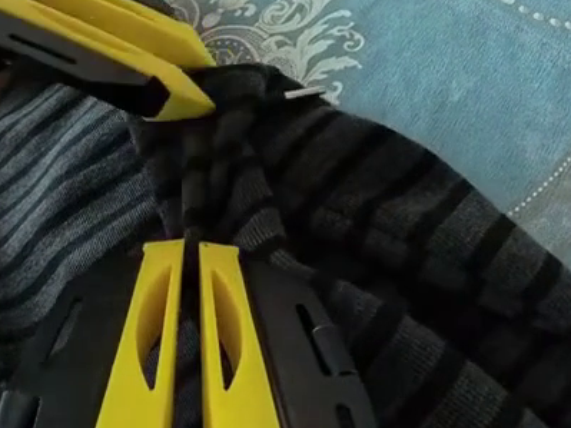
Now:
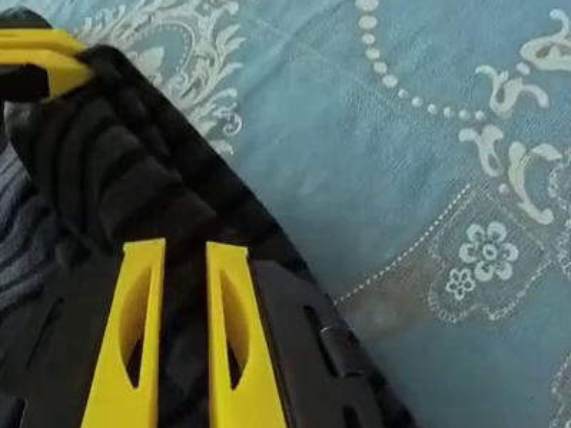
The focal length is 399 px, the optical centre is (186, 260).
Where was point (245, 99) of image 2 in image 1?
[362, 17]
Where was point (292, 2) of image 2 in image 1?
out of view
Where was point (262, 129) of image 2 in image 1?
[389, 43]
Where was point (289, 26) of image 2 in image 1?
out of view
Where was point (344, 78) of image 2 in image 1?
out of view
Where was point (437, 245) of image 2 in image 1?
out of view
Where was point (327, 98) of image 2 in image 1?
[450, 13]
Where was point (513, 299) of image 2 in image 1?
out of view
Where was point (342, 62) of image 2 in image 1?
out of view
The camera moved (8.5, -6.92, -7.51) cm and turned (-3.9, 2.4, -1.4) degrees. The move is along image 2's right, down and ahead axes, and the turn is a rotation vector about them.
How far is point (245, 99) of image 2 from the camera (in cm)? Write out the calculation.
Same point in image 1: (362, 17)
Lens distortion: too large to triangulate
Estimated depth ≈ 34.3 cm
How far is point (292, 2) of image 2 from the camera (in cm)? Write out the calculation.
Same point in image 1: out of view, so can't triangulate
Estimated depth ≈ 34.8 cm
